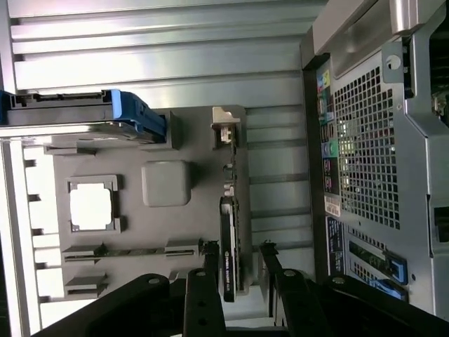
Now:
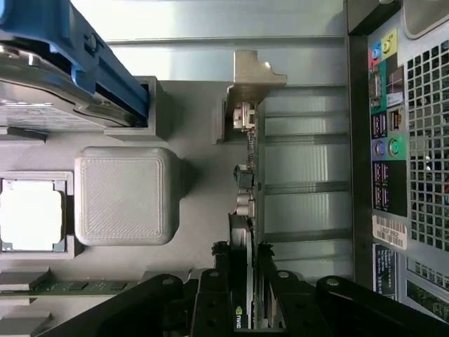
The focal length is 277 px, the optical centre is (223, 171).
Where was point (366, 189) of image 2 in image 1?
[319, 177]
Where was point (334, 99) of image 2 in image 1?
[295, 114]
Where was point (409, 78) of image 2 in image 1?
[336, 104]
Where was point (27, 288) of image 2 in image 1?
[92, 253]
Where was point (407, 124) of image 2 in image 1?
[336, 133]
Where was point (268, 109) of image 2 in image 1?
[249, 123]
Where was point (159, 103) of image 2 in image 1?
[172, 125]
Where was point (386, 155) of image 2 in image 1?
[329, 154]
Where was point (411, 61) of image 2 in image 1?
[336, 93]
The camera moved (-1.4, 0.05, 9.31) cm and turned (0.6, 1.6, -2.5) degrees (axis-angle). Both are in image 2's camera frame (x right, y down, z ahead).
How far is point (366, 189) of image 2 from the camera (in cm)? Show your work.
Same point in image 1: (319, 177)
Lens distortion: small
Without the rotation = (319, 177) rotated by (-0.6, -1.6, 2.5) degrees = (310, 184)
Disparity in x = 310 - 366 = -56 px
Pixels from centre = 310 - 223 = 87 px
Depth = (focal length * move right - pixels from centre * move ahead) / disparity = (277 * (-1.4) - 87 * 9.31) / (-56) = (-387.8 - 809.97) / (-56) = -1197.77 / (-56) = 21.4 cm
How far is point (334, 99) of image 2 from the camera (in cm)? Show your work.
Same point in image 1: (295, 114)
Lens distortion: small
Without the rotation = (295, 114) rotated by (-0.6, -1.6, 2.5) degrees = (289, 120)
Disparity in x = 289 - 334 = -45 px
Pixels from centre = 289 - 223 = 66 px
Depth = (focal length * move right - pixels from centre * move ahead) / disparity = (277 * (-1.4) - 66 * 9.31) / (-45) = (-387.8 - 614.46) / (-45) = -1002.26 / (-45) = 22.3 cm
